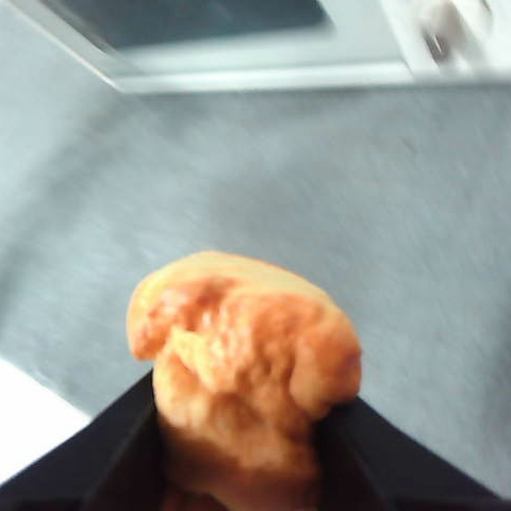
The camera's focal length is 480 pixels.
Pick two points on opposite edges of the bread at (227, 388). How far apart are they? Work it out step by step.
Actual size: about 4.6 cm
Opposite edges: (189, 487), (275, 266)
Apparent size = sqrt((275 - 189)^2 + (487 - 266)^2) = 237 px
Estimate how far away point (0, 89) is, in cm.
69.0
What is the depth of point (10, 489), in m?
0.069
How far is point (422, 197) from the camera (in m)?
0.298
